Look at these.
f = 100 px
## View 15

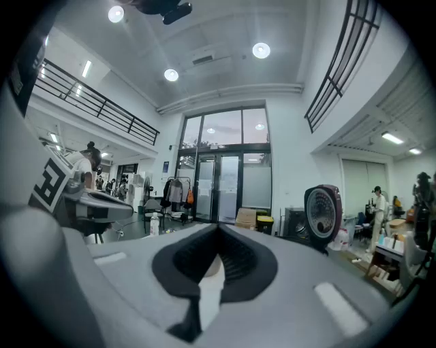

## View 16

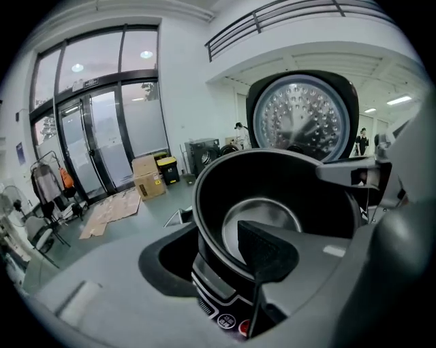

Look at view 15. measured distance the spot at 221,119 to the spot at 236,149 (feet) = 5
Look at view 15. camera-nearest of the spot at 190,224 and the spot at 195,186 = spot at 190,224
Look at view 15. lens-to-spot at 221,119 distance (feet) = 12
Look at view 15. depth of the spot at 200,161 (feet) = 12
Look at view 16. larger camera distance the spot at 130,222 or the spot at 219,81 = spot at 219,81
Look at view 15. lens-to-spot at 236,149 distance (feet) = 11
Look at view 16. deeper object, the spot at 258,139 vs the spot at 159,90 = spot at 159,90
